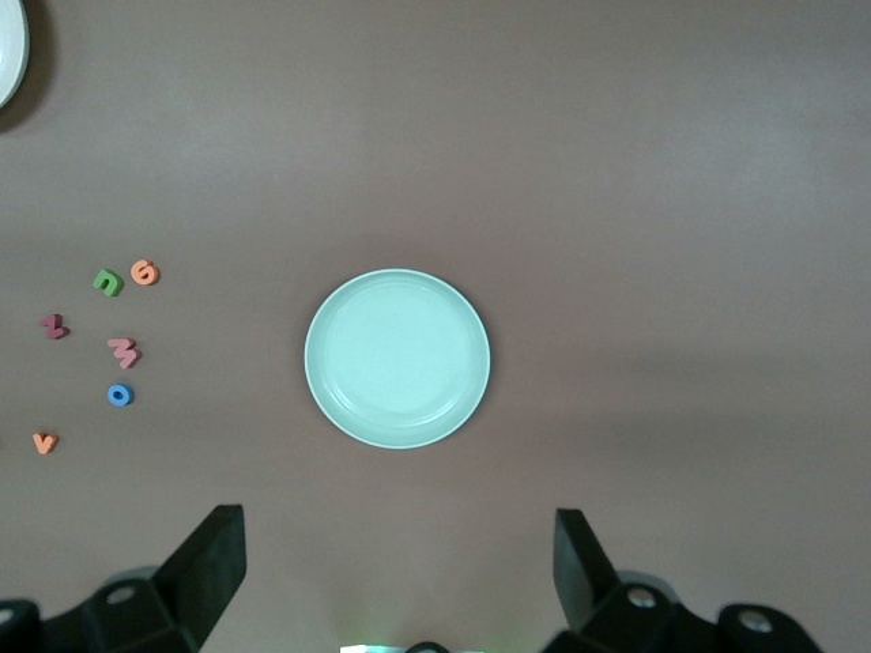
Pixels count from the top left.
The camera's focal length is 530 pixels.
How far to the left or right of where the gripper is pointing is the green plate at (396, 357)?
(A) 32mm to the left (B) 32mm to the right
A
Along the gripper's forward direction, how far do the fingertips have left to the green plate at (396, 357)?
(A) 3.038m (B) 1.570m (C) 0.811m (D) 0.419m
D
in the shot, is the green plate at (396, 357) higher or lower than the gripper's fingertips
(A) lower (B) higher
B
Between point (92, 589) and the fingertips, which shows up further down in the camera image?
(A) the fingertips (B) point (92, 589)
B
